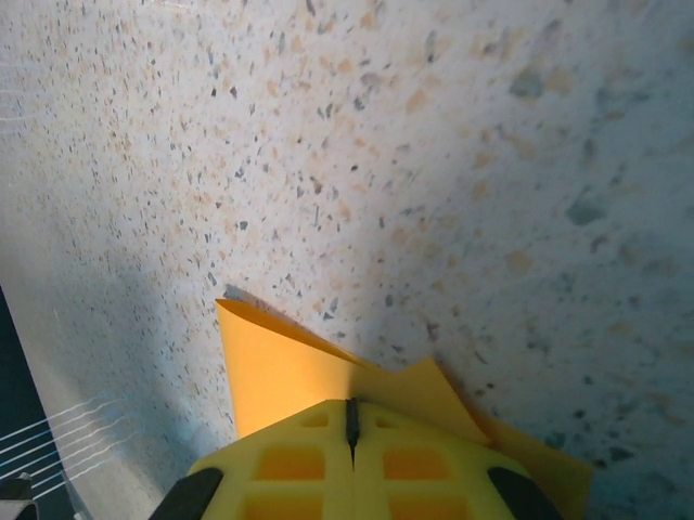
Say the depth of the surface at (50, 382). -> 47 cm
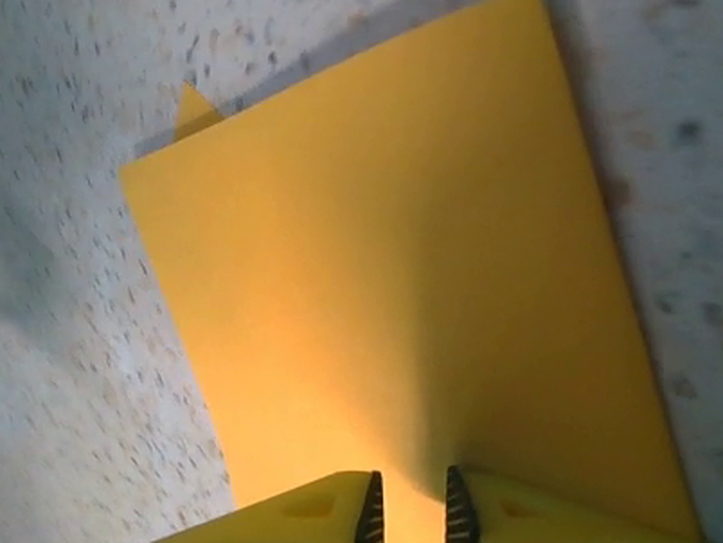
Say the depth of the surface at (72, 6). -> 14 cm
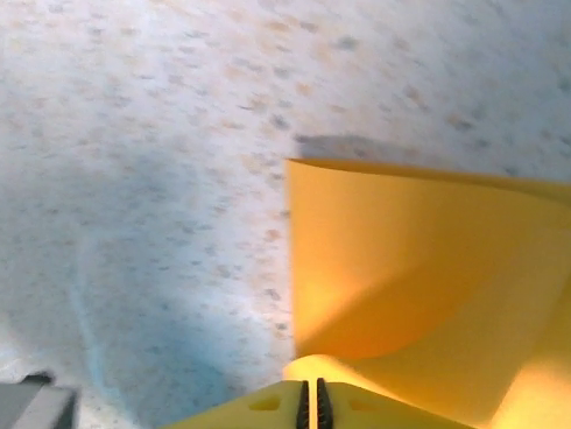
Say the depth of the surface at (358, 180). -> 11 cm
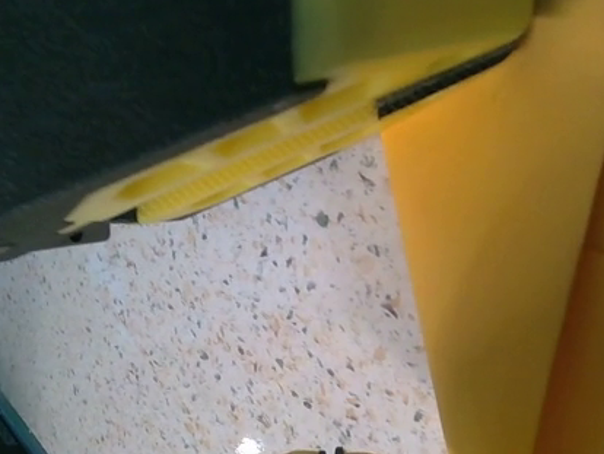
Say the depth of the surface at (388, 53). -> 5 cm
